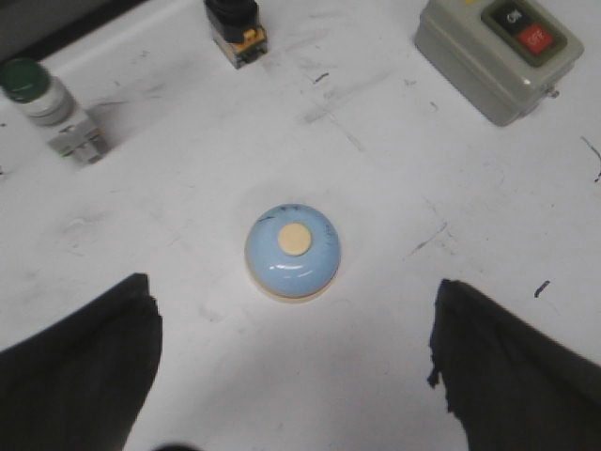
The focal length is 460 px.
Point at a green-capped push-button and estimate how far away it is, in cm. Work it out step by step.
Location: (23, 77)
Edge pixels: (25, 58), (25, 102)
Size in the image = 102 - 58 = 44 px
Actual size ~ 2.3 cm
Distance from the camera = focal length * actual size / size in the image = 460 * 2.3 / 44 = 24.0 cm
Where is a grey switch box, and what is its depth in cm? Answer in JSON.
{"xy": [503, 51], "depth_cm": 29.8}
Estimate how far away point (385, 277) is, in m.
0.301
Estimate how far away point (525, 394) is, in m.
0.078
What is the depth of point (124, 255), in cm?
29.9
